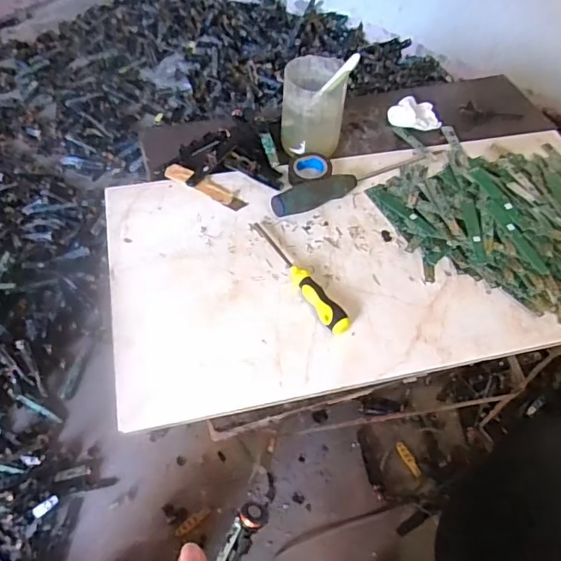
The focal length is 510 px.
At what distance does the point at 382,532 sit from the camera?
0.786 m

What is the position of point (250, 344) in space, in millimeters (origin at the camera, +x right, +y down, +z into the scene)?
(-28, 60, 477)

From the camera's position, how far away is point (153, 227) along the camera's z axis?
1.792 ft

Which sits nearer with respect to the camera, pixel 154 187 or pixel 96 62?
pixel 154 187

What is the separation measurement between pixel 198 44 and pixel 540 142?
1.031 m

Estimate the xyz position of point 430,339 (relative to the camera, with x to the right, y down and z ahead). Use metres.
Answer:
(0.146, 0.057, 0.497)

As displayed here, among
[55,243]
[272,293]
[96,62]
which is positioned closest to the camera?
[272,293]

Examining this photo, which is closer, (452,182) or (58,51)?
(452,182)

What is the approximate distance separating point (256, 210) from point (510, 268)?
27.6cm

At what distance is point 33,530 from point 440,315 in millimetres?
662

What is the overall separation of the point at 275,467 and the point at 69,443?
13.37 inches

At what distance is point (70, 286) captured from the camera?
3.144ft

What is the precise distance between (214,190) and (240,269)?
4.39 inches

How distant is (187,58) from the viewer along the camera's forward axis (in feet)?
4.509

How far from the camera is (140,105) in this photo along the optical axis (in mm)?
1300

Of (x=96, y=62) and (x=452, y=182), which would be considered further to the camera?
(x=96, y=62)

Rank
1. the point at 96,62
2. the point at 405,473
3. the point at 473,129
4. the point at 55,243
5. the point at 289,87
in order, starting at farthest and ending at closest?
1. the point at 96,62
2. the point at 55,243
3. the point at 405,473
4. the point at 473,129
5. the point at 289,87

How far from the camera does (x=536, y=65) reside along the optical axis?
117.8 cm

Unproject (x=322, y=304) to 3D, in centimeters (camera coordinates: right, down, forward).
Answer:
(4.0, 2.3, 48.6)

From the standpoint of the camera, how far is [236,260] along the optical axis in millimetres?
534

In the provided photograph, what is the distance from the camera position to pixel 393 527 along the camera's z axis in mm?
787

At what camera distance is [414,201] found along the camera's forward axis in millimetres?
573

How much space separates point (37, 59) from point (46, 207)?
0.544 m
